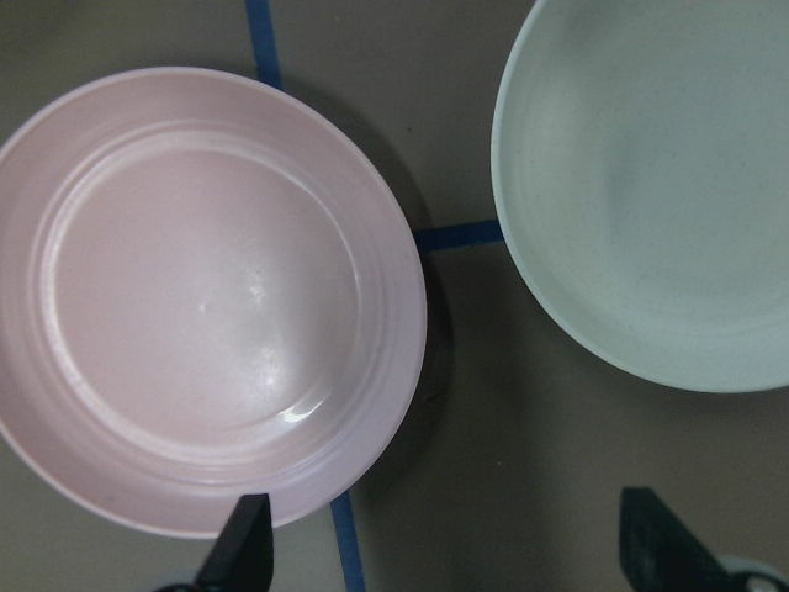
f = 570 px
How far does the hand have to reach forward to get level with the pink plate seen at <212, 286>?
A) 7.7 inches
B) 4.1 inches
B
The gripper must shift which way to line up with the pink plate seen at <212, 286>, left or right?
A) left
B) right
A
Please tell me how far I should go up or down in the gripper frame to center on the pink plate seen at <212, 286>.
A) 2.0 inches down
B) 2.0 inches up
B
